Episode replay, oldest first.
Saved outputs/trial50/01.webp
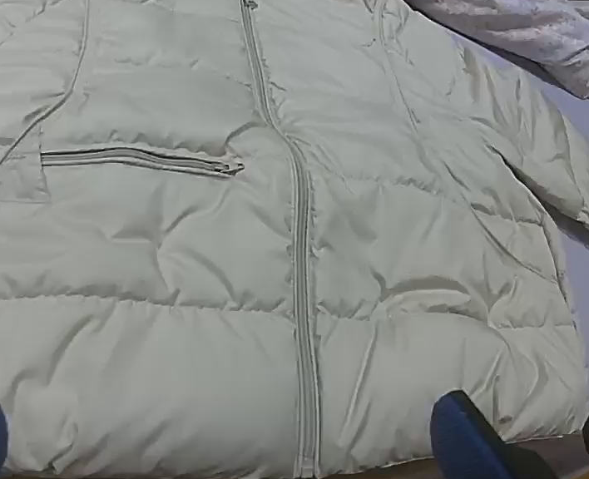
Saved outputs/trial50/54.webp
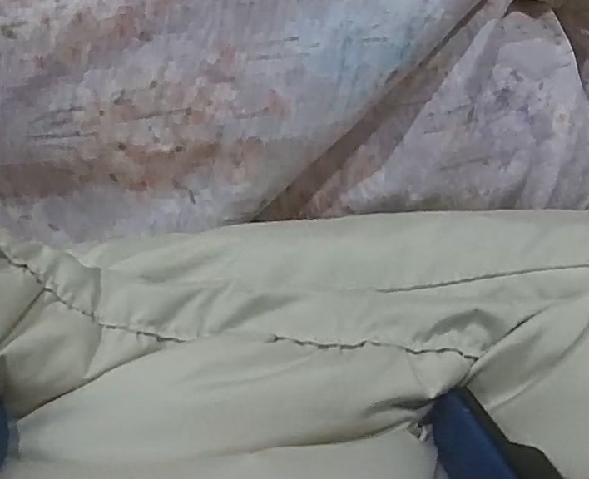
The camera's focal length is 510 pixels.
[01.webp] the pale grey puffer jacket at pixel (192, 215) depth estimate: 12.0 inches
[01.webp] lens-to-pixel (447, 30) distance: 25.4 inches
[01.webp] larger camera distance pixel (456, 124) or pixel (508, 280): pixel (456, 124)
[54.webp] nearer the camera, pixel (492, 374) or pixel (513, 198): pixel (492, 374)
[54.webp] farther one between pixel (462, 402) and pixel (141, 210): pixel (141, 210)
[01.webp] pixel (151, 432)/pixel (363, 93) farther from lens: pixel (363, 93)
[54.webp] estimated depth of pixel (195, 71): 5.0 inches
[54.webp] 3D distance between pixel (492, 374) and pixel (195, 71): 4.3 inches
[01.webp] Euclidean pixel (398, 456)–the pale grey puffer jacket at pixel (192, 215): 7.8 inches
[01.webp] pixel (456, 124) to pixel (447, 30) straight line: 9.6 inches
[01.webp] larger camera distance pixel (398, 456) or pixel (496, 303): pixel (496, 303)
